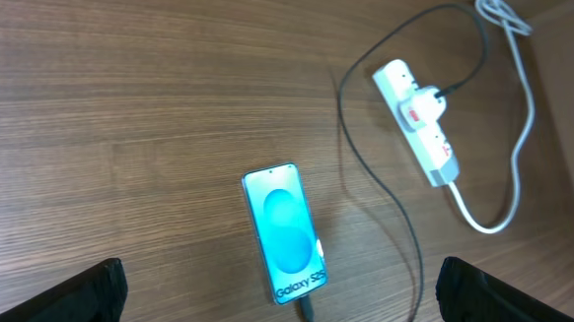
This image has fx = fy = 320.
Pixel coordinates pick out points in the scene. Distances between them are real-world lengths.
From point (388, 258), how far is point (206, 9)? around 392 mm
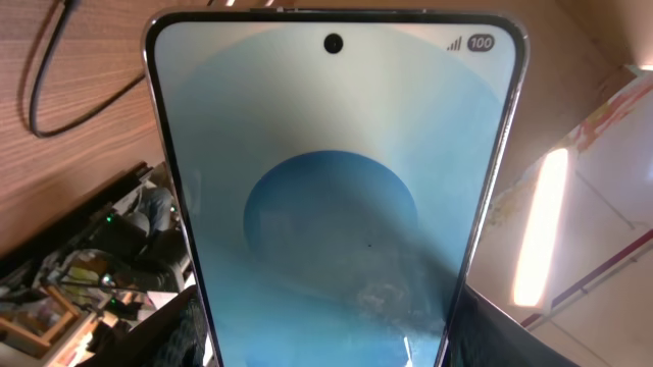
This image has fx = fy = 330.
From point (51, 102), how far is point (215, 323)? around 252 mm
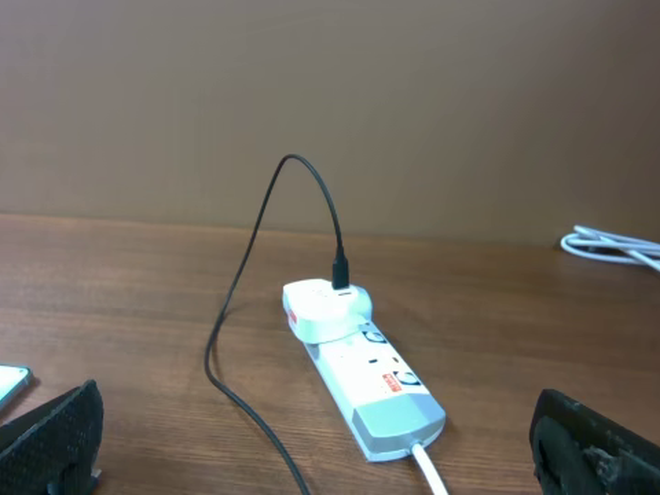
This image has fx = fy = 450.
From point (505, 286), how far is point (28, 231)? around 626 mm
